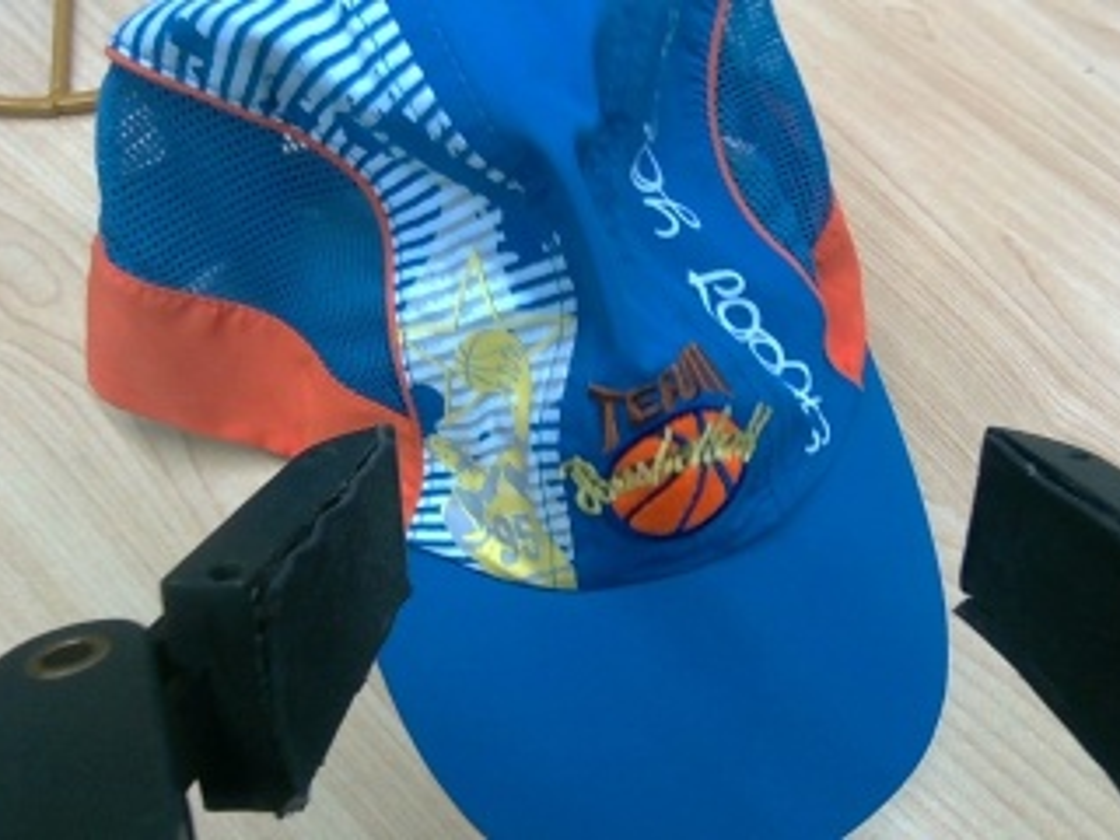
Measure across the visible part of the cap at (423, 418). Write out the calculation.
Physical span ≈ 19.7 cm
Opposite edges: (155, 418), (890, 418)
Span in the image = 890 - 155 = 735 px
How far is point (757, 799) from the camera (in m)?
0.186
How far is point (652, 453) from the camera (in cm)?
14.4
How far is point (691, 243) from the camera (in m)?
0.167
